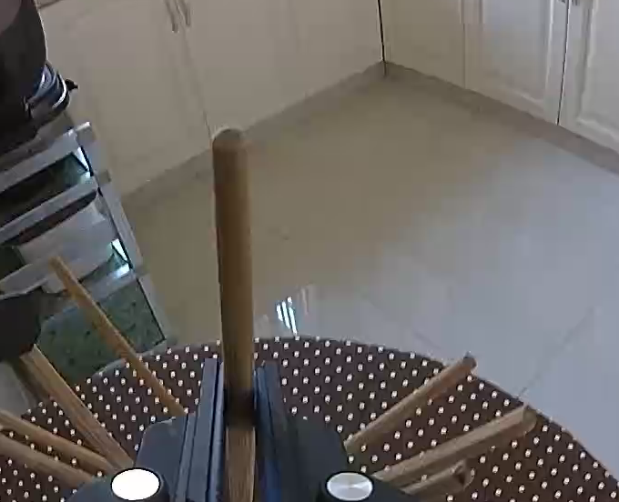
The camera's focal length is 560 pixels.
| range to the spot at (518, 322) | 124 cm |
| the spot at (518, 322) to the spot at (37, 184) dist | 106 cm |
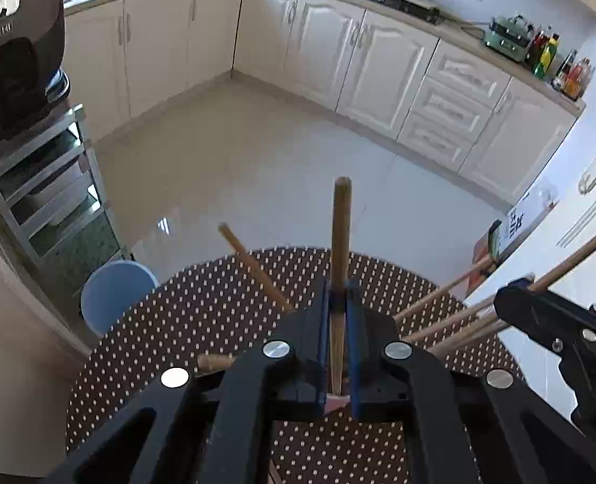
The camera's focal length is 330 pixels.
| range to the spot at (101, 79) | 112 cm |
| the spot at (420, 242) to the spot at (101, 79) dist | 161 cm |
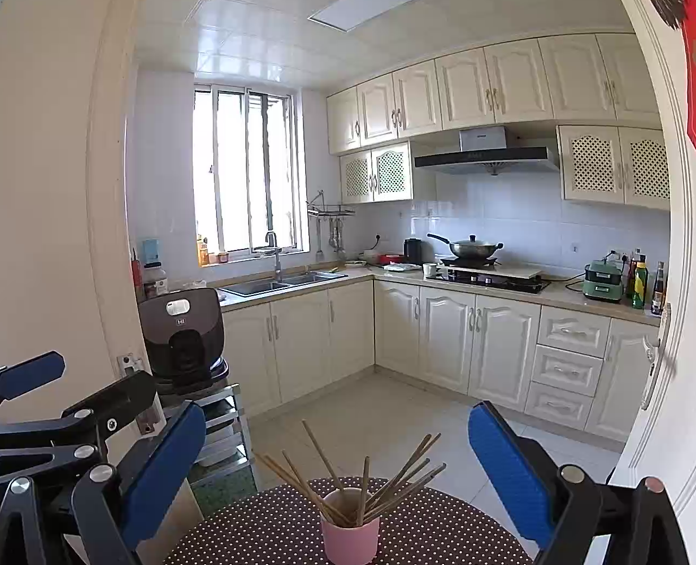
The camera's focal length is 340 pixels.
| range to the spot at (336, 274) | 237 cm |
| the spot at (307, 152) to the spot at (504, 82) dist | 158 cm |
